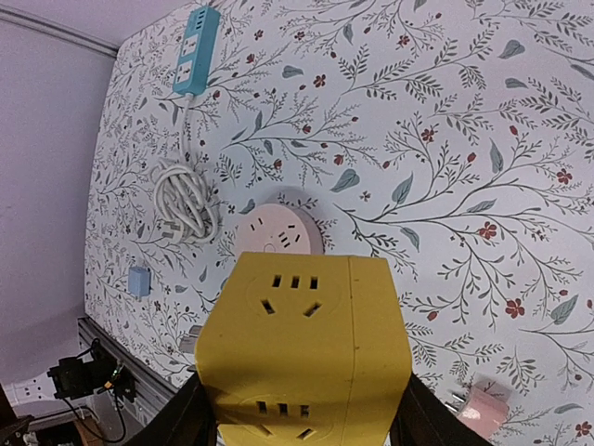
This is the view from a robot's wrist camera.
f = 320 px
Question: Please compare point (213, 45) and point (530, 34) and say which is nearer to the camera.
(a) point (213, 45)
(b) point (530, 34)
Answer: b

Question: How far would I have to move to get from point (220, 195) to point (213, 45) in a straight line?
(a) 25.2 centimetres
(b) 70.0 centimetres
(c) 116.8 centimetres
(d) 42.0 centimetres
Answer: a

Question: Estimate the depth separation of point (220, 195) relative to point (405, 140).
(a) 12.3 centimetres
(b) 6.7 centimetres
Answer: a

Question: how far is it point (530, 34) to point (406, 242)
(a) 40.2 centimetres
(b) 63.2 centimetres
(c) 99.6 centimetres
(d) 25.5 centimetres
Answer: d

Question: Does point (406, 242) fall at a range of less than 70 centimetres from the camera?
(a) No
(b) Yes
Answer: b

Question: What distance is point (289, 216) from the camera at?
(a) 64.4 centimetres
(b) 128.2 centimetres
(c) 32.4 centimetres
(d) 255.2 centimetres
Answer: c

